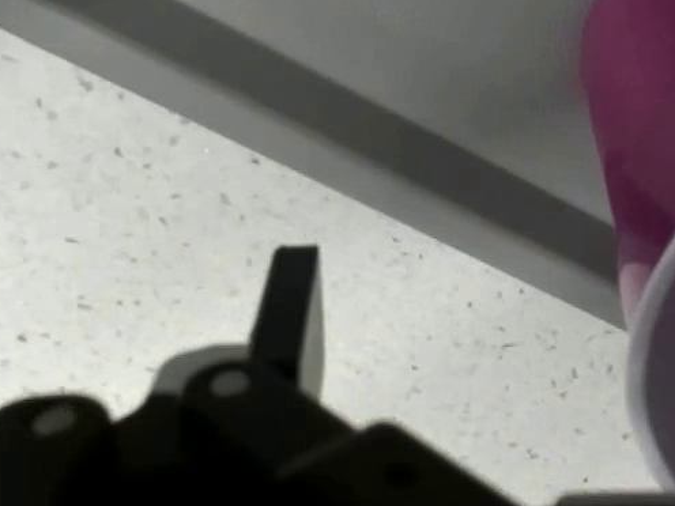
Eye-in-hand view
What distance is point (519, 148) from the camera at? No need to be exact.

26 cm

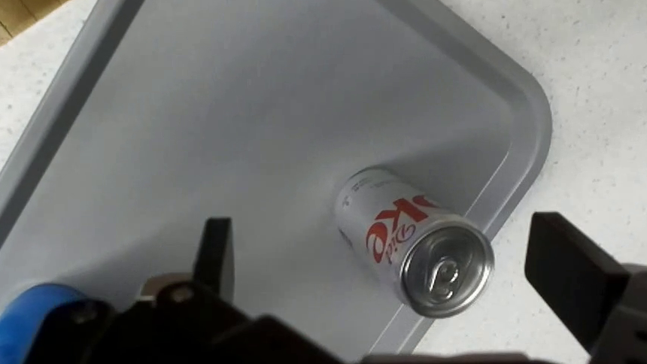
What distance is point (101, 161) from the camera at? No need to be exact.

32 cm

